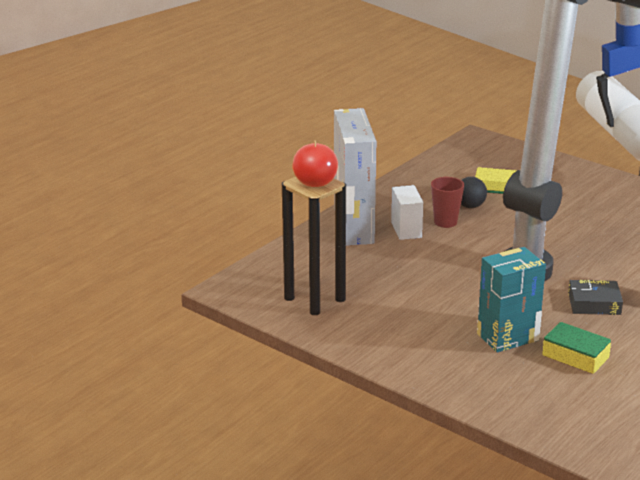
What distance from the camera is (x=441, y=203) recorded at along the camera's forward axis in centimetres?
259.2

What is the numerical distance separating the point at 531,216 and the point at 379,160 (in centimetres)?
245.8

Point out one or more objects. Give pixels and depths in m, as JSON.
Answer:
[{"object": "ball", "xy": [473, 192], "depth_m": 2.654}, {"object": "box", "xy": [510, 299], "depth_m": 2.189}]

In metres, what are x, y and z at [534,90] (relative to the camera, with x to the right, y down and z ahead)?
(0.381, -0.265, 2.294)

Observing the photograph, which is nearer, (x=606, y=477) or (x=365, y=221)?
(x=606, y=477)

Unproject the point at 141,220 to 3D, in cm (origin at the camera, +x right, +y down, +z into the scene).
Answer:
(-61.0, -6.7, 441.7)

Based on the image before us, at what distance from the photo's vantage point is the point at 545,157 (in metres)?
2.326

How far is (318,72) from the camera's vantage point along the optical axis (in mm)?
5572

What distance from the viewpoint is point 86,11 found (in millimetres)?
5986

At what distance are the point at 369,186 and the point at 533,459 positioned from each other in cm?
71.2

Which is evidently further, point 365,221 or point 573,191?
point 573,191

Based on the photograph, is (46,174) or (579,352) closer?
(579,352)

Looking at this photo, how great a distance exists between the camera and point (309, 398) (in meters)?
3.525

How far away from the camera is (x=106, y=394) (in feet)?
11.634

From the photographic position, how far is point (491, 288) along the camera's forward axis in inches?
86.64

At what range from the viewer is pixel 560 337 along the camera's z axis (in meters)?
2.207

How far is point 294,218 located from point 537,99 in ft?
7.187

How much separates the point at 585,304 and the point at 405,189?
0.462m
